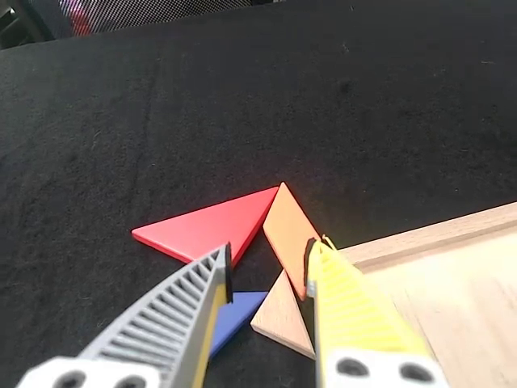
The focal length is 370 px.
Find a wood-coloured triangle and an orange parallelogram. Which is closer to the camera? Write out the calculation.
Wood-coloured triangle: at (283, 319), depth ≈ 17.8 cm
Orange parallelogram: at (287, 230), depth ≈ 20.5 cm
Compare the depths: 17.8 < 20.5
Answer: wood-coloured triangle
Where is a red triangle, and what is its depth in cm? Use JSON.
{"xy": [211, 227], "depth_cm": 21.1}
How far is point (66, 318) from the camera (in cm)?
19.6
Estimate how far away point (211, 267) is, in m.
0.118
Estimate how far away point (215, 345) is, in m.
0.173
